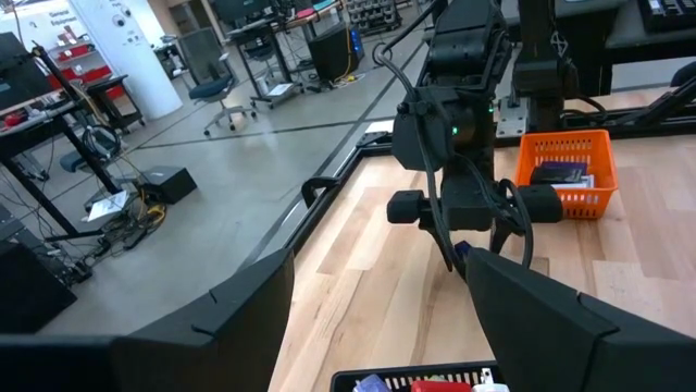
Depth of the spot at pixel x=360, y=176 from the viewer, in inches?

28.4

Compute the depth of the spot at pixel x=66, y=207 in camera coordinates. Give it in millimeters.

3517

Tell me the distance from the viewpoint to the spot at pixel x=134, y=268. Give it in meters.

2.491

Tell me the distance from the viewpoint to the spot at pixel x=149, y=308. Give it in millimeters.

2062

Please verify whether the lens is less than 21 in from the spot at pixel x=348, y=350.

yes

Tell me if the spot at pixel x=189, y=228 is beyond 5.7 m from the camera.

no

